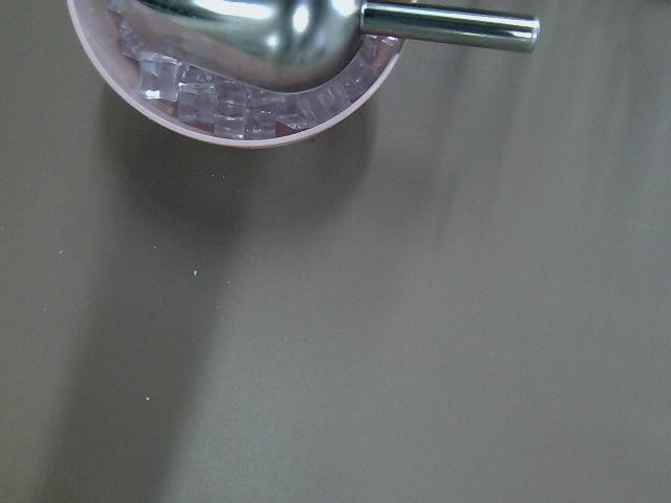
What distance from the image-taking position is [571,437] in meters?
0.39

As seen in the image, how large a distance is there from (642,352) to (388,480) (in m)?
0.23

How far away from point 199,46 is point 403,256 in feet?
0.67

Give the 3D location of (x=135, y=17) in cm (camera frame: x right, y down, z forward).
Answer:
(-12.1, -14.0, 29.0)

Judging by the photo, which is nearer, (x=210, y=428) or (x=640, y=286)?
(x=210, y=428)

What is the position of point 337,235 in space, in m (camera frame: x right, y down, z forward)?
(0.000, -0.011, 0.375)

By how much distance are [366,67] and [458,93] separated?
11.7 centimetres

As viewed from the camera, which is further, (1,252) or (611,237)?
(611,237)

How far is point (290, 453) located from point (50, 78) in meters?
0.33

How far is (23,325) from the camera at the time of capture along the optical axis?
1.161ft

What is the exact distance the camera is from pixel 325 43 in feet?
0.89

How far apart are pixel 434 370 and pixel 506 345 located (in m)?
0.06

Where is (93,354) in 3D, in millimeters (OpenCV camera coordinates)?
(-179, 77, 358)

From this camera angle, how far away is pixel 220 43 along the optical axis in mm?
278

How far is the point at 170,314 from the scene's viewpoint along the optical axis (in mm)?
363

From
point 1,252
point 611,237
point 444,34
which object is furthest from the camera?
point 611,237

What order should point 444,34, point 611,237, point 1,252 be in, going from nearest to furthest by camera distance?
point 444,34, point 1,252, point 611,237

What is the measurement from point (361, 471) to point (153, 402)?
6.49 inches

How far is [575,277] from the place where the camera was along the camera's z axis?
1.279 feet

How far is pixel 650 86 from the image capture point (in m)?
0.40

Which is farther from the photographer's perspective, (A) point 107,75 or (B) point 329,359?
(B) point 329,359

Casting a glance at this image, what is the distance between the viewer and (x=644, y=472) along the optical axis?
0.39m

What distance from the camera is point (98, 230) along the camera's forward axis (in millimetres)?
360
